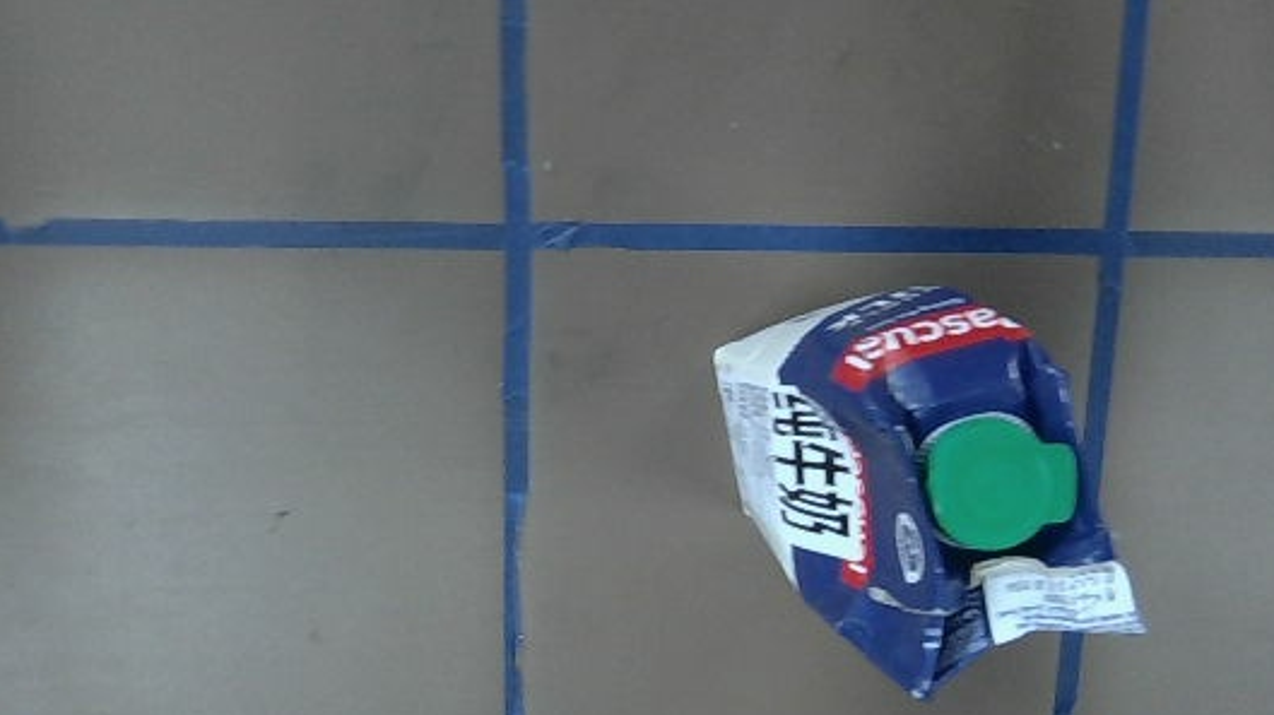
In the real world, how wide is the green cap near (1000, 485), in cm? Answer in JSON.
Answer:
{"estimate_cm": 3.4}
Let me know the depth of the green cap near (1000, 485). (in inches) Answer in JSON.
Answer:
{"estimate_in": 10.3}
